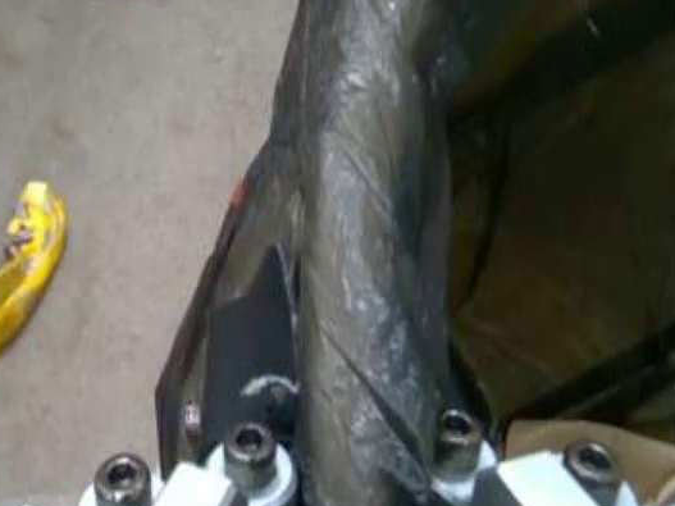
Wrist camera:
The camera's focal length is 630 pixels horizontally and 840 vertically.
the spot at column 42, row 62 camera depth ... 37.1 in
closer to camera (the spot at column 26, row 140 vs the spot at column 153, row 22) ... the spot at column 26, row 140
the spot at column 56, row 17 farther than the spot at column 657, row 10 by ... 32.6 in
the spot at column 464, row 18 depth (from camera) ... 5.2 in
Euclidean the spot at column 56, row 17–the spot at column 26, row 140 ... 10.7 in
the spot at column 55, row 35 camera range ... 39.0 in
